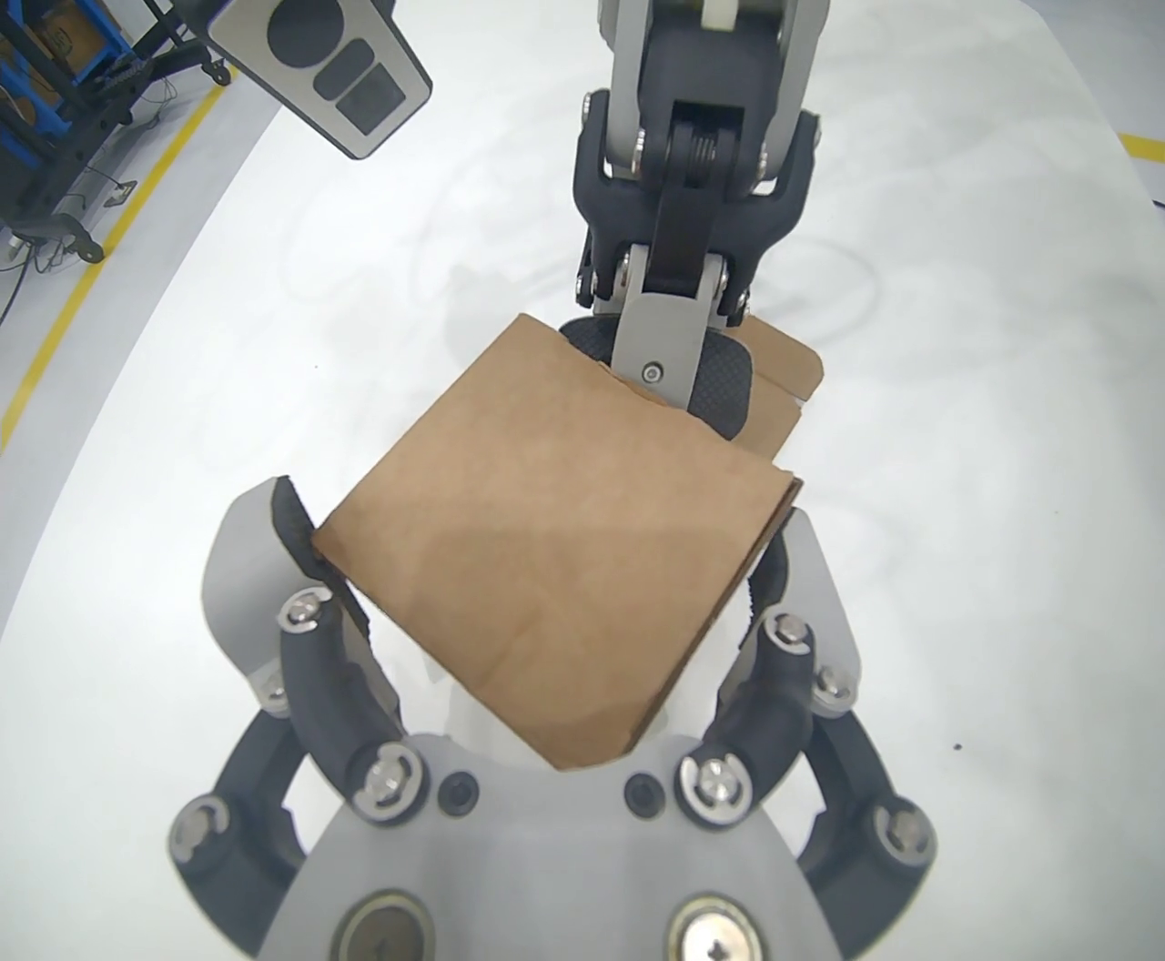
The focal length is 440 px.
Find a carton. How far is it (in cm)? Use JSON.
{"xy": [564, 629], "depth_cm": 8.4}
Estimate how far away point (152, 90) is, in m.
1.757
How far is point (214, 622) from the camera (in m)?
0.079
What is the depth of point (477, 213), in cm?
24.5
